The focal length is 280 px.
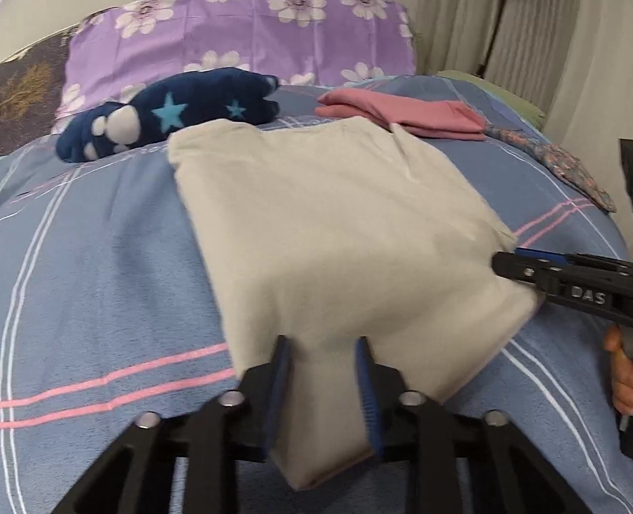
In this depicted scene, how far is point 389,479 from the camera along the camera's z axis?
0.269ft

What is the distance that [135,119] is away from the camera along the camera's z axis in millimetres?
298

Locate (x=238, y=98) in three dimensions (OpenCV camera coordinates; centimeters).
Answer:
(-9.9, -20.2, 31.0)

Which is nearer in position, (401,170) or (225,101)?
(401,170)

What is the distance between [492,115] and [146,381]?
0.92m

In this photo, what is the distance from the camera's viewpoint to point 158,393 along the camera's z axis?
98mm

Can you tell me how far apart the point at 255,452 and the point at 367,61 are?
1.26 metres

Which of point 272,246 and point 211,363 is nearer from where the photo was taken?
point 211,363

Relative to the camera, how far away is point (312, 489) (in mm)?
79

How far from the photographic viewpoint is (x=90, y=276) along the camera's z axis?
0.461ft

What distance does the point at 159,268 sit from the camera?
0.15 m

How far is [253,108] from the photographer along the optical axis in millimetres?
327

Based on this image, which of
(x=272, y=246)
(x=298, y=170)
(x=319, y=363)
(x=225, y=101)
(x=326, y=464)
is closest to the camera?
(x=326, y=464)

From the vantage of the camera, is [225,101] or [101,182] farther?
[225,101]

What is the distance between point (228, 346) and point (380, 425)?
7.1 centimetres

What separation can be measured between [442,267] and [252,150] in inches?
6.94

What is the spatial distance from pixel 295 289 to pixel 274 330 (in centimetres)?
2.0

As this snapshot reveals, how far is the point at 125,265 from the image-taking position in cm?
14.9

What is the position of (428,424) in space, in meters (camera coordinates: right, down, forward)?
(0.029, 0.043, 0.060)

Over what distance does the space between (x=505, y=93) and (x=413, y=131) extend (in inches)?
31.17

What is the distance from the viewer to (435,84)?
68.1 cm

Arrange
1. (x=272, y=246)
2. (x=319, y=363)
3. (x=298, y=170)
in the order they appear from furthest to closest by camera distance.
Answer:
1. (x=298, y=170)
2. (x=272, y=246)
3. (x=319, y=363)

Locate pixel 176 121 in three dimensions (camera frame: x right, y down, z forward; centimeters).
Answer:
(-18.7, -18.3, 31.4)
